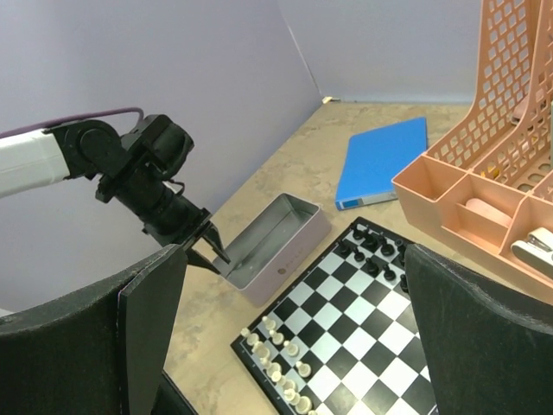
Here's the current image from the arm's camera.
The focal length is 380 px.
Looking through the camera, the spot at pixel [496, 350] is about 8 cm away.
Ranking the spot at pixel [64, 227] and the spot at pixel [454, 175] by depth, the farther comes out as the spot at pixel [64, 227].
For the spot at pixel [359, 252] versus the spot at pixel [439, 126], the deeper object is the spot at pixel [439, 126].
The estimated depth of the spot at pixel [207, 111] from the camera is 84 cm.
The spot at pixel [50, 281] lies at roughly 72 cm from the camera.
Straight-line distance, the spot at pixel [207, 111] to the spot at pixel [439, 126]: 48 cm.
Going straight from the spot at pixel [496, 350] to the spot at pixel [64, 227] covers 78 cm.
